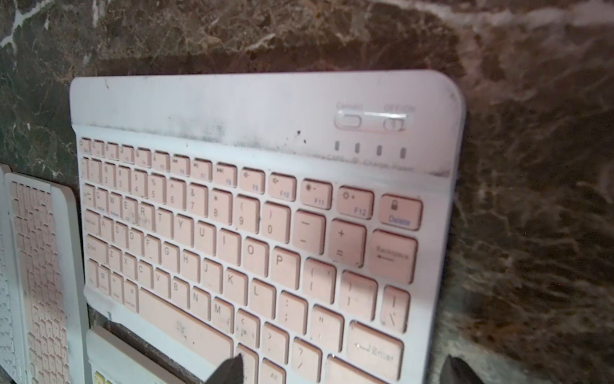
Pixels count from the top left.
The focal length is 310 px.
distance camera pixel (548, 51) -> Approx. 0.080 m.
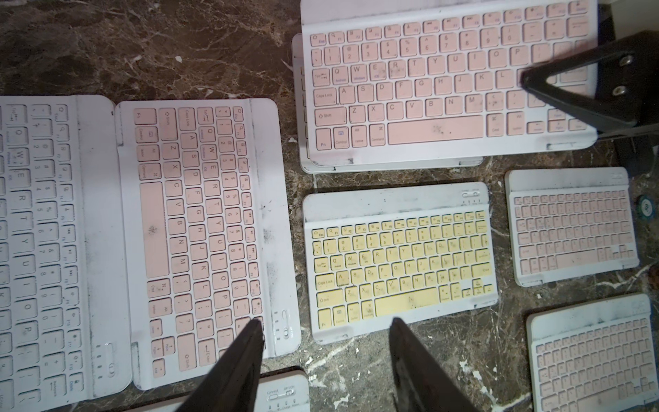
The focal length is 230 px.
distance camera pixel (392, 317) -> Approx. 0.268 m.
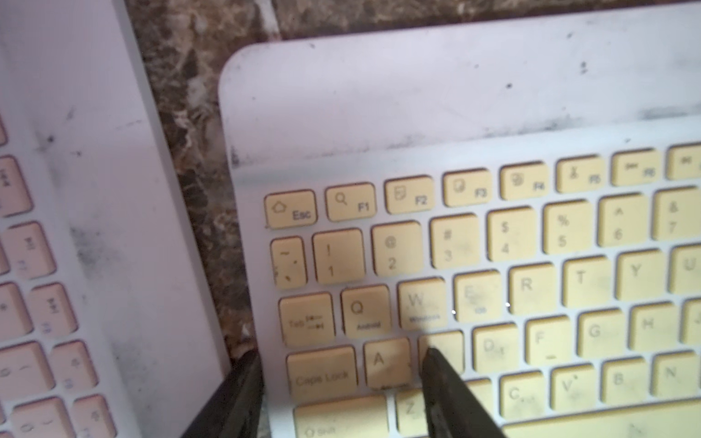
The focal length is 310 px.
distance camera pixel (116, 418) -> Approx. 0.093 m.
